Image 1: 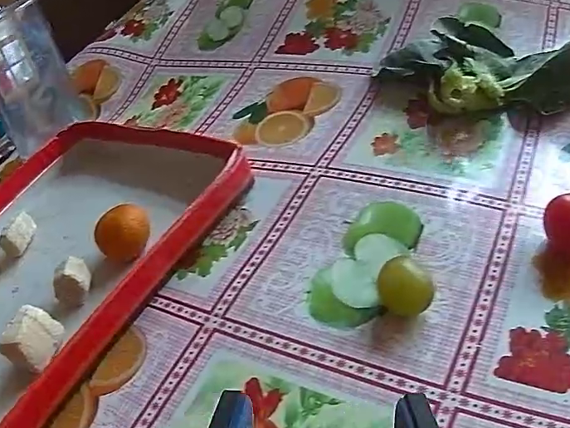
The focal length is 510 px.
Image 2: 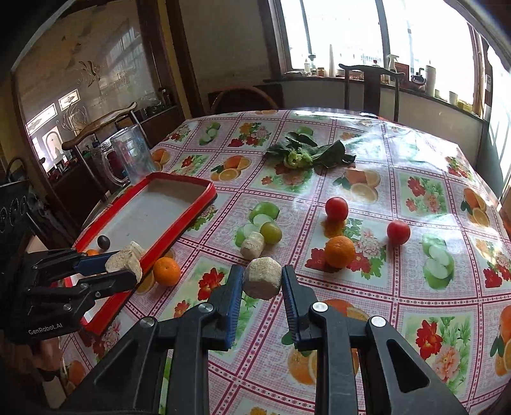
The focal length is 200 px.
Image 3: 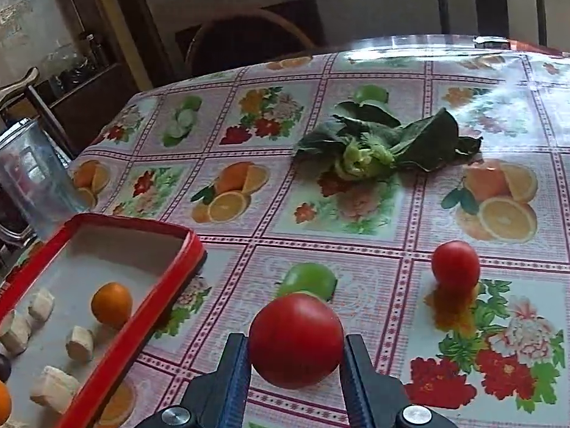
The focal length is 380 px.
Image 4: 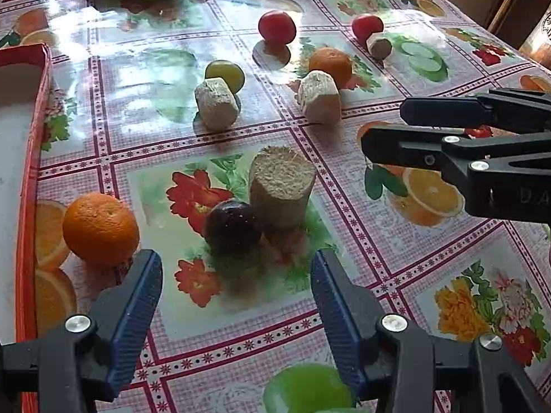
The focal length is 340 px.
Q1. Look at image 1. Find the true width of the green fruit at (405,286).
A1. 2.7 centimetres

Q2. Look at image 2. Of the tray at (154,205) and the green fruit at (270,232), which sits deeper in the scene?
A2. The tray

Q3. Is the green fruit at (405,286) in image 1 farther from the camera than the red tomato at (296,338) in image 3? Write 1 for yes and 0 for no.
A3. 1

